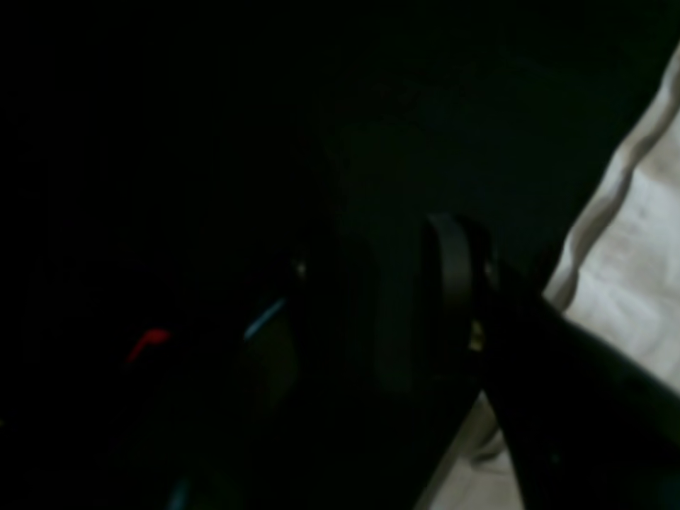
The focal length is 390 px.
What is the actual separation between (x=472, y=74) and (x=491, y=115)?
0.019m

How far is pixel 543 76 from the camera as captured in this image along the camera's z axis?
0.492ft

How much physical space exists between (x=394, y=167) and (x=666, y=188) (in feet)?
0.362

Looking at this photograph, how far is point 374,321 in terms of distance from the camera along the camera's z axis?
0.495ft

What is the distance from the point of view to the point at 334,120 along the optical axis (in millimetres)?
158

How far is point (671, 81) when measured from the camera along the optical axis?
0.144 metres

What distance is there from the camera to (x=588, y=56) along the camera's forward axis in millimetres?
148

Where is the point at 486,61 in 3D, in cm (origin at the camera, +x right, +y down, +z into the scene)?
(6.1, -8.0, 15.3)

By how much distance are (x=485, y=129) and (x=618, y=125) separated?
0.055m

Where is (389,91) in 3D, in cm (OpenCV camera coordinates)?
(2.1, -6.7, 15.7)

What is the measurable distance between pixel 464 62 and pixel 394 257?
8.6 centimetres

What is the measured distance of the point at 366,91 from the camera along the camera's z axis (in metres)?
0.158

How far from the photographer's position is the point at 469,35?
0.155m

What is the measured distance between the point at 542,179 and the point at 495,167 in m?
0.020

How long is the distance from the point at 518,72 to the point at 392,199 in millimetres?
75

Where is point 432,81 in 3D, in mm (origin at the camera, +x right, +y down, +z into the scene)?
(38, -71, 155)

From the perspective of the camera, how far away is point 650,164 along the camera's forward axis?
0.141 meters

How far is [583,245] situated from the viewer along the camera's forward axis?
0.465 ft
